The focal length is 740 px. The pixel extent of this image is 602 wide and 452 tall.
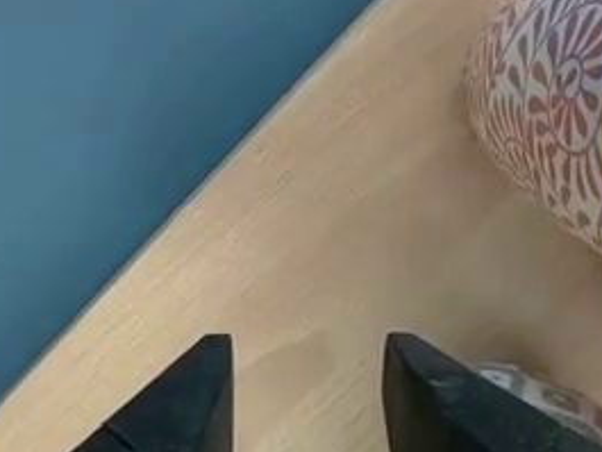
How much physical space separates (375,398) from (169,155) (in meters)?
0.113

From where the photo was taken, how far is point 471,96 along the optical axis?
224mm

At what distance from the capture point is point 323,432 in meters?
0.254

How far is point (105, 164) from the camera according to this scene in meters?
0.265

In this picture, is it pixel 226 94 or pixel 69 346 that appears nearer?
pixel 69 346

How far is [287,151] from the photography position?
0.231m

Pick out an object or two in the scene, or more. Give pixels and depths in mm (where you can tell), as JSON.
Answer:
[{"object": "red-patterned mug", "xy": [566, 103]}, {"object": "wooden board", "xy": [325, 275], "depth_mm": 241}]

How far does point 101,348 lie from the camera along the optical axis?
23.8cm

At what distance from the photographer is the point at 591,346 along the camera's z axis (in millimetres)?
259

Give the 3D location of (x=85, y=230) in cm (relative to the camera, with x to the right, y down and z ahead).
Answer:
(-8.0, 0.2, 27.0)

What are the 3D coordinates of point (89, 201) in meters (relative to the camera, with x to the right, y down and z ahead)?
(-0.078, -0.009, 0.267)

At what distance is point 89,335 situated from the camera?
236mm

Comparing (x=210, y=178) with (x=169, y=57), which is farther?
(x=169, y=57)

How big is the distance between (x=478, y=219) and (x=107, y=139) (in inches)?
5.19

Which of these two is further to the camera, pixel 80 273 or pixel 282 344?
pixel 80 273

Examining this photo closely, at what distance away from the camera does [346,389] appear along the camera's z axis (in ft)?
0.824

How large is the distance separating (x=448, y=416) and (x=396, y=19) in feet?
0.560

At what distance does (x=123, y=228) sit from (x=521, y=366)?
15.0 centimetres
